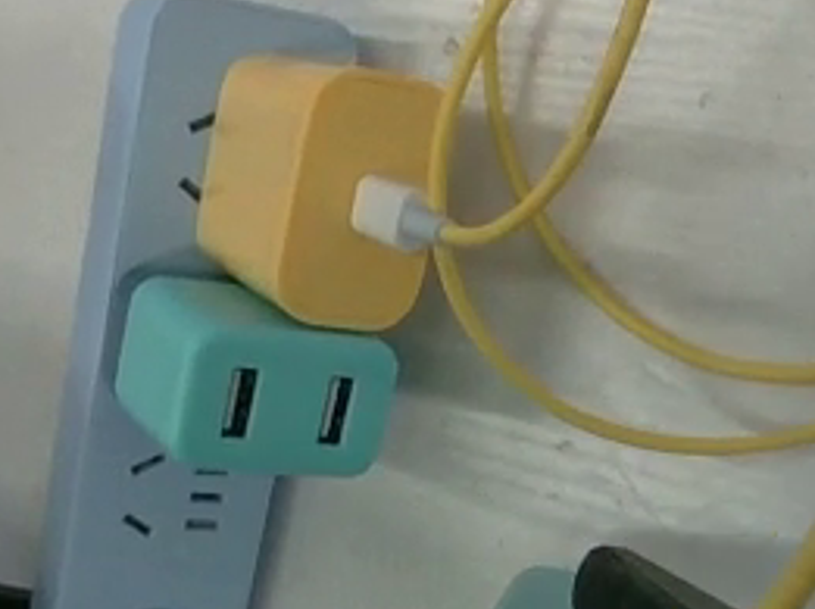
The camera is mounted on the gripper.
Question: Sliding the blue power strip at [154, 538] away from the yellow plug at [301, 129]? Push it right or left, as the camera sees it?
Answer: Left

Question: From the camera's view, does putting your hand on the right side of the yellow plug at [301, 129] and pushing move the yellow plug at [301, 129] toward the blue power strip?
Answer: Yes

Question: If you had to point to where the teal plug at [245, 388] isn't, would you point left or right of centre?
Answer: Right

